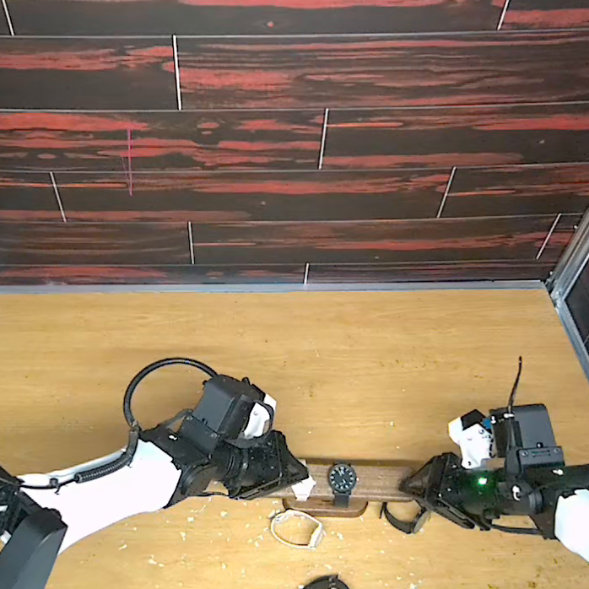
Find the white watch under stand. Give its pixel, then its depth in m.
(317, 537), 0.880 m
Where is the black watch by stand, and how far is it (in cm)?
(385, 510), 92.4 cm
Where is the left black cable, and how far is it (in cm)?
(151, 362), 86.5 cm
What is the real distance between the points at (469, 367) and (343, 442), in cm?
28.0
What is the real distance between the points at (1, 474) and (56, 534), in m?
0.075
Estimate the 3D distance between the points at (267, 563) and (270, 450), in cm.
20.5
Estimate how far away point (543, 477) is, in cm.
63.3
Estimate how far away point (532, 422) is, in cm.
69.6
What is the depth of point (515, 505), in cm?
65.9
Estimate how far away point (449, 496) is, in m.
0.764
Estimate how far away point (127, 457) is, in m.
0.594
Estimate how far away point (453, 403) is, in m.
1.062
